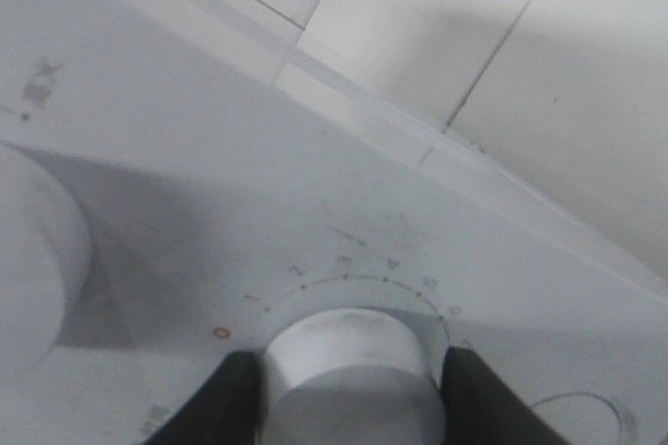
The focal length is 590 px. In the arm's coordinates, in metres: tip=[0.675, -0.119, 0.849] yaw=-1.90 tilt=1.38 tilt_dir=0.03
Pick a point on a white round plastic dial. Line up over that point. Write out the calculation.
White round plastic dial: pixel (353, 415)
Going straight down, the gripper lands at: (343, 398)
Offset right in the picture ≈ 0.010 m
Offset up in the picture ≈ -0.009 m
Picture right, in the arm's axes = (cos(yaw), sin(yaw)) = (cos(-1.90), sin(-1.90)) = (-0.323, -0.946)
Picture up, in the arm's axes = (-sin(yaw), cos(yaw)) = (0.946, -0.323)
Move = offset right · picture right + offset up · picture up = 0.010 · (-0.323, -0.946) + (-0.009) · (0.946, -0.323) = (-0.012, -0.007) m
Target = tip + move = (0.675, -0.119) + (-0.012, -0.007) = (0.663, -0.126) m
Distance to move = √((-0.012)² + (-0.007)²) = 0.014 m
Already lined up (within 0.02 m)? 0.014 < 0.02, so yes
